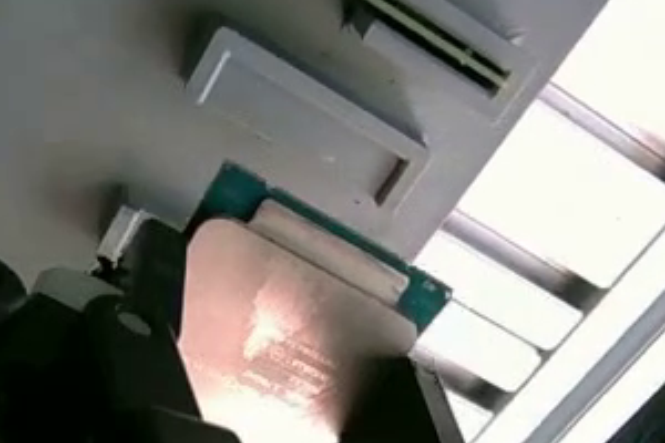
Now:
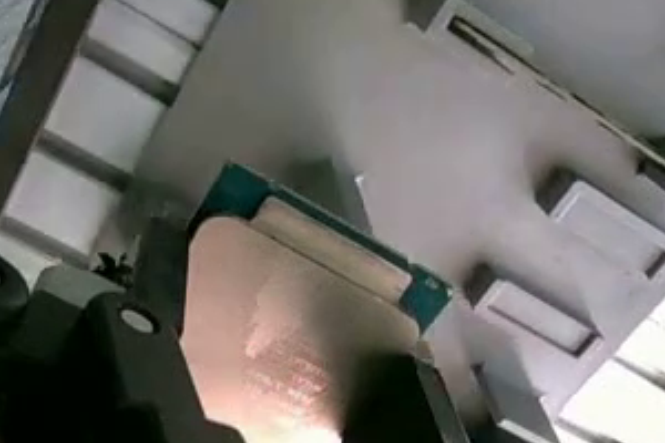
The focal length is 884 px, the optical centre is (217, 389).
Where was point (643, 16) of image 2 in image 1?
out of view
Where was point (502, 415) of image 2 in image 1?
hidden
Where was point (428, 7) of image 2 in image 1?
out of view
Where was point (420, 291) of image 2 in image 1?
moved
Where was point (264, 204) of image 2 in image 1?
moved
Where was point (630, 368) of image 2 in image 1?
hidden
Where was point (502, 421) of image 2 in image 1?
out of view
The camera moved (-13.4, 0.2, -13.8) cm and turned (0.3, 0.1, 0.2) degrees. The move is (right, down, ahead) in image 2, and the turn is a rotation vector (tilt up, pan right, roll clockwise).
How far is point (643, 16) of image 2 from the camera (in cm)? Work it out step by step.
In image 1: out of view, so can't triangulate
Depth by eye: about 30.9 cm
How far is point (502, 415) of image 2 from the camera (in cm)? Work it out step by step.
In image 1: hidden, so can't triangulate
Depth by eye: about 35.8 cm
